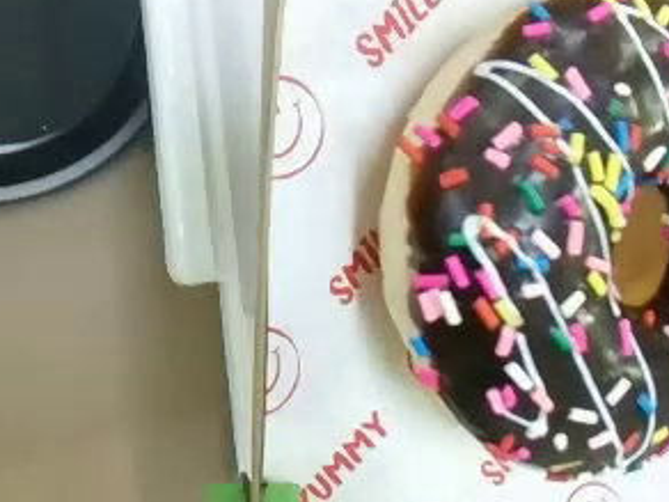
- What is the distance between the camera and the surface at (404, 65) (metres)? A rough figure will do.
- Around 0.18 m
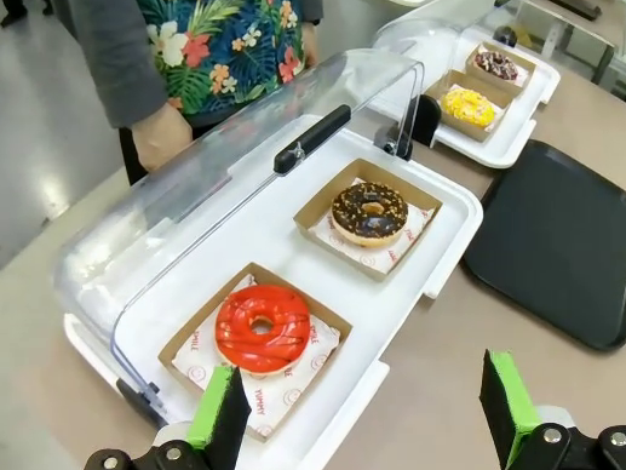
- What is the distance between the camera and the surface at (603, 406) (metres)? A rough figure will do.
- Around 0.40 m
